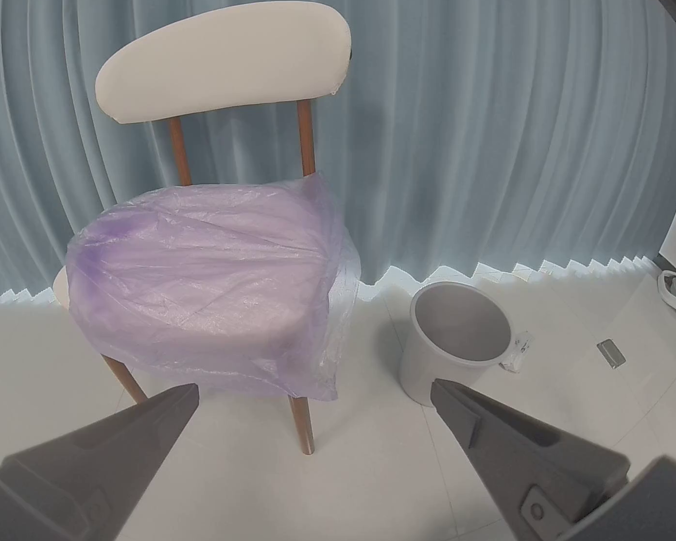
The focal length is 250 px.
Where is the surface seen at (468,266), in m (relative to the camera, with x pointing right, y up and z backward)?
(0.499, 0.014, -0.917)

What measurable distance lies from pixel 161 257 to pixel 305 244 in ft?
0.567

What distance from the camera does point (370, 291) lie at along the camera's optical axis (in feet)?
2.964

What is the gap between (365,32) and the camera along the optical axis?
1.445 feet

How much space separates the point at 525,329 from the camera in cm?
76.0

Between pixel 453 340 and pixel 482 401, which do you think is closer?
pixel 482 401

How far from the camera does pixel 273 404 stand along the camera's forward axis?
56.5 cm

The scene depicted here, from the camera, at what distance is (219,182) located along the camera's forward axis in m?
0.639

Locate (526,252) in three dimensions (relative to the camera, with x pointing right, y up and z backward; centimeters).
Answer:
(79.3, 6.9, -93.2)

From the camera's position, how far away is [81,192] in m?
0.537

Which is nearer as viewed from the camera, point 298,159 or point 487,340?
point 487,340

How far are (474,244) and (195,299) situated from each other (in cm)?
91.2

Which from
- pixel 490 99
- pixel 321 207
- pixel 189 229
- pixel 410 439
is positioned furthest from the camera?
pixel 490 99

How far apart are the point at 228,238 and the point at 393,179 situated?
0.529 meters

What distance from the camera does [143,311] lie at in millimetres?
202

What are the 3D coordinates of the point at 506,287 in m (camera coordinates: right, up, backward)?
(0.686, -0.072, -0.933)

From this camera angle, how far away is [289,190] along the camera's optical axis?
400 millimetres

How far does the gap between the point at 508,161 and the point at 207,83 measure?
2.688 feet

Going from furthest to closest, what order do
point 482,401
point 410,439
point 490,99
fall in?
1. point 490,99
2. point 410,439
3. point 482,401

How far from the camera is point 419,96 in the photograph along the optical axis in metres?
0.593

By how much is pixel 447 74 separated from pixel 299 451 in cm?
96.4

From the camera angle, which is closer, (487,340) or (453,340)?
(487,340)

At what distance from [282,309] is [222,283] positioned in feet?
0.224
